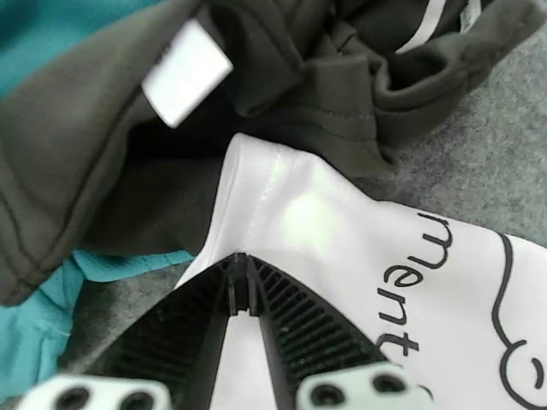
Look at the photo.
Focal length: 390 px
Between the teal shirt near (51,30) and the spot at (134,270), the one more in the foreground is the teal shirt near (51,30).
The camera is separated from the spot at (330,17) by 4.1 inches.
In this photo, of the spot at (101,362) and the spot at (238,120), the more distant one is the spot at (238,120).
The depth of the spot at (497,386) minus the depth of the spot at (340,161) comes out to 1.4 inches.
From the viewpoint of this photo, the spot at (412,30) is 4.7 inches away.
